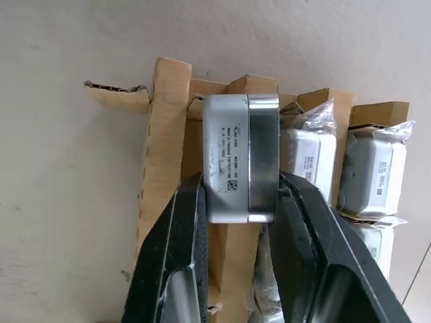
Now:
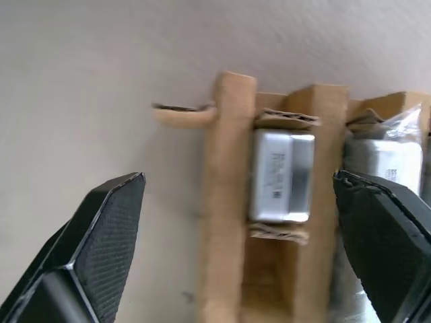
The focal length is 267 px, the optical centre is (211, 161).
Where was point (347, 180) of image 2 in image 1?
on the gripper
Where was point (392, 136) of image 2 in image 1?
[310, 127]
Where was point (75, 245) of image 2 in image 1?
on the gripper
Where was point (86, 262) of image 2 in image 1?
on the gripper
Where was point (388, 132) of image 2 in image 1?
[307, 123]
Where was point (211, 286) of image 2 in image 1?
hidden
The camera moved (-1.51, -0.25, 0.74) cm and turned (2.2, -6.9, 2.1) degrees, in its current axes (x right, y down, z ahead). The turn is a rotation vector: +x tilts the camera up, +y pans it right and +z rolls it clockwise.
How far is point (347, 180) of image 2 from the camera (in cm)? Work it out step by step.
Same point in image 1: it moves with the camera, so can't triangulate
Depth ≈ 8.9 cm
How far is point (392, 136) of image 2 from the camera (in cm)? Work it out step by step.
Same point in image 1: (310, 127)
Lens distortion: small
With the camera's turn undone = (310, 127) rotated by (-2.2, 6.9, -2.1) degrees = (347, 131)
Parallax in x = 347 - 392 = -45 px
Pixels from centre = 347 - 211 = 136 px
Depth = (focal length × move right - pixels from centre × move ahead) / parallax = (267 × (-1.51) - 136 × 0.74) / (-45) = (-403.17 - 100.64) / (-45) = -503.81 / (-45) = 11.2 cm
